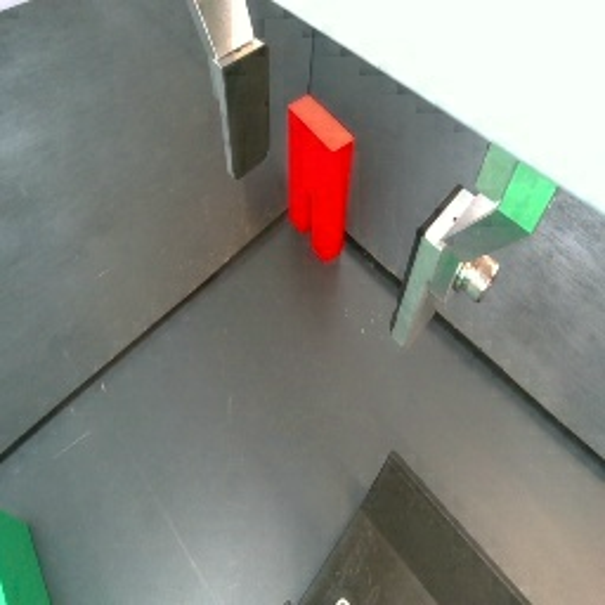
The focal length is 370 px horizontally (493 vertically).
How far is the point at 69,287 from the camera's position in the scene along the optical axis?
0.298 meters

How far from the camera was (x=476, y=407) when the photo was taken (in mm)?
306

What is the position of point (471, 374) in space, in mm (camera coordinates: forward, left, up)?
(320, -153, -45)

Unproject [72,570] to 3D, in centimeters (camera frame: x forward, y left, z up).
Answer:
(25.1, 15.3, -13.6)

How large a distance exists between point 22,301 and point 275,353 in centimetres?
20.1

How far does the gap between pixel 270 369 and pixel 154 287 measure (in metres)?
0.119

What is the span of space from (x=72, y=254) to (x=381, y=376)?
26.8 centimetres

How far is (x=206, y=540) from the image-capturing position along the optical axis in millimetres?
260

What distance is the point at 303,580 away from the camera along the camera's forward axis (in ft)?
0.818

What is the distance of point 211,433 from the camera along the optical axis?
296 mm

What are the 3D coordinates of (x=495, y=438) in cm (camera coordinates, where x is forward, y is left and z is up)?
(29.5, -16.0, -8.0)

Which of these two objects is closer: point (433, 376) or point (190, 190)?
point (433, 376)

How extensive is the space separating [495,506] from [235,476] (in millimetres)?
194

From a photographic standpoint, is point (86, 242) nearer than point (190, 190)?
Yes

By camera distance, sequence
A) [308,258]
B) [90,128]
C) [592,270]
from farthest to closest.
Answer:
1. [308,258]
2. [90,128]
3. [592,270]

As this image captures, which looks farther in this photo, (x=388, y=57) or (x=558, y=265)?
(x=558, y=265)

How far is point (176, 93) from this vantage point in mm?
336

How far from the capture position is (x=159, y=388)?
1.028ft

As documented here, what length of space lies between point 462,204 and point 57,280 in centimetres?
30.3

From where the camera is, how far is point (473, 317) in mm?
320

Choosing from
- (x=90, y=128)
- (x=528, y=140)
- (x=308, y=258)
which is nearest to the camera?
(x=528, y=140)

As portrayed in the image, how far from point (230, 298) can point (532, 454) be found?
27.5cm

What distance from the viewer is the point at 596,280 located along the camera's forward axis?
0.915 feet
